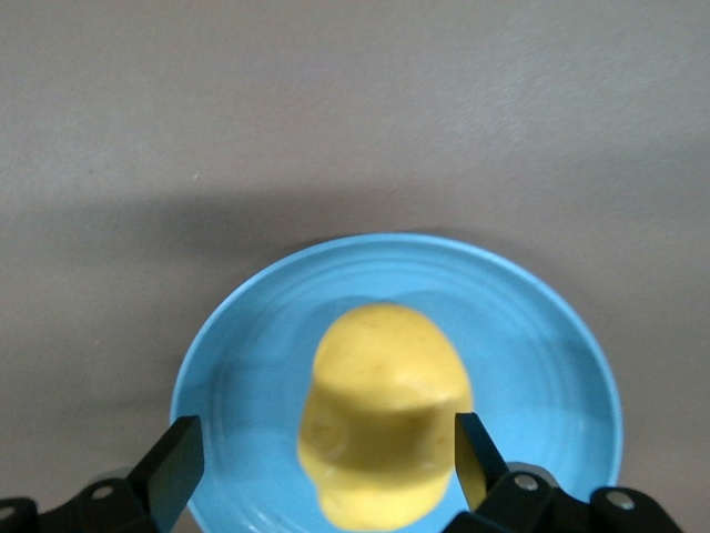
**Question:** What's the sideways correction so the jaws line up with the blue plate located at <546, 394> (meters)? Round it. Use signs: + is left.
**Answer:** -0.10

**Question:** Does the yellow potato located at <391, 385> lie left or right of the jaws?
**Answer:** right

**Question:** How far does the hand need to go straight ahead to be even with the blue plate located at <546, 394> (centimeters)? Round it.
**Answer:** 3

